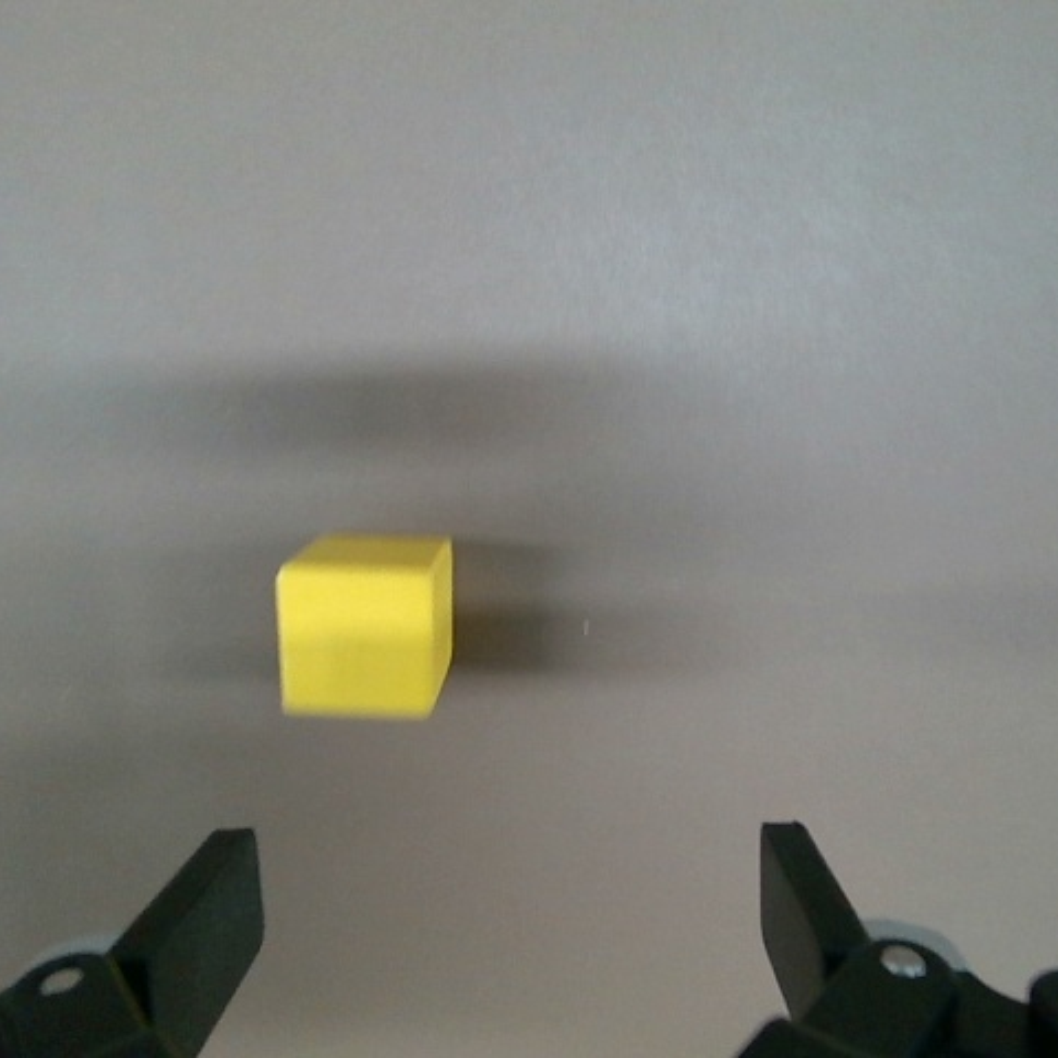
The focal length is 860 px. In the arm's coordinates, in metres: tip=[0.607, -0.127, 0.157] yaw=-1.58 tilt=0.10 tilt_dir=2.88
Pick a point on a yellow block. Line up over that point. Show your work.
Yellow block: pixel (364, 600)
Going straight down, the gripper lands at: (545, 596)
Error right in the image ≈ -0.057 m
Error up in the image ≈ 0.013 m
Image right, in the arm's axes = (cos(yaw), sin(yaw)) = (cos(-1.58), sin(-1.58)) = (-0.009, -1.000)
Image up, in the arm's axes = (-sin(yaw), cos(yaw)) = (1.000, -0.009)
Move = error right × image right + error up × image up = -0.057 × (-0.009, -1.000) + 0.013 × (1.000, -0.009) = (0.014, 0.057) m
Goal = tip + move = (0.607, -0.127) + (0.014, 0.057) = (0.621, -0.070) m
Distance to move = √(0.014² + 0.057²) = 0.059 m
Lined up to begin with (within 0.02 m)? 0.059 ≥ 0.02, so no
